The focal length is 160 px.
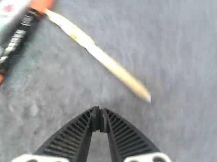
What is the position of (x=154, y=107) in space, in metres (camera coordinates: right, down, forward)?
(0.051, 0.030, 0.179)

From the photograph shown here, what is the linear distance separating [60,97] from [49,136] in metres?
0.036

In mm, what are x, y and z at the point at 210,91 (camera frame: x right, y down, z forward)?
(134, 14, 208)

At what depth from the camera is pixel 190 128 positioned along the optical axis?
0.186m

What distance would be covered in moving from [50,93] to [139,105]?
0.094 metres

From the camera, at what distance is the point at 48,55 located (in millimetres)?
159

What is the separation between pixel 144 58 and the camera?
191mm

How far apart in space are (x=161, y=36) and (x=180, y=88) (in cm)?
7.2

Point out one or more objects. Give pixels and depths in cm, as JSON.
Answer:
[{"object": "pencil", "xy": [99, 54], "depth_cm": 17.1}]

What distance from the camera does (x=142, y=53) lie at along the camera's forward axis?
0.629 ft

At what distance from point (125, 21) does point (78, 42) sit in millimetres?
67

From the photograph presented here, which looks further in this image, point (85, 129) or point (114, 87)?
point (114, 87)

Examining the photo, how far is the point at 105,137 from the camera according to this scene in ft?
0.510

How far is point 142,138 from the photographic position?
90 mm

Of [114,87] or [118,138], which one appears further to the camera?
[114,87]

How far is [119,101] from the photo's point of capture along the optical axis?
0.169m

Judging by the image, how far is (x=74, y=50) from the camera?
16.8cm

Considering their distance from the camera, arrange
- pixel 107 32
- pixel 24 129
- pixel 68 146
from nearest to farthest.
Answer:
1. pixel 68 146
2. pixel 24 129
3. pixel 107 32
